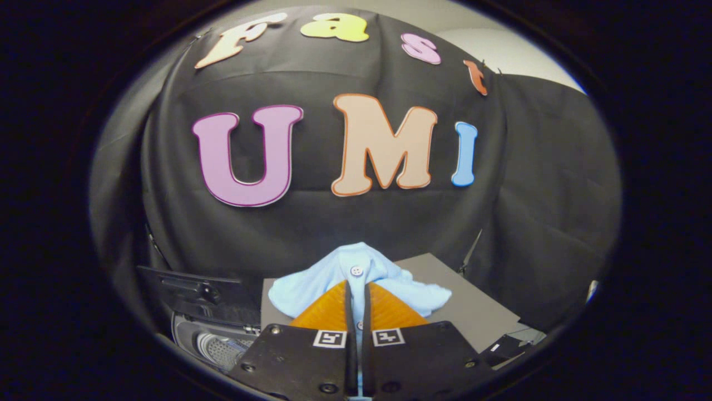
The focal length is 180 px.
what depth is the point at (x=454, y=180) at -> Around 62 centimeters.
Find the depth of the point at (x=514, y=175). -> Around 72 centimeters.
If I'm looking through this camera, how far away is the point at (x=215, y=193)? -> Around 39 centimeters.
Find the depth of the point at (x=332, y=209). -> Around 51 centimeters.
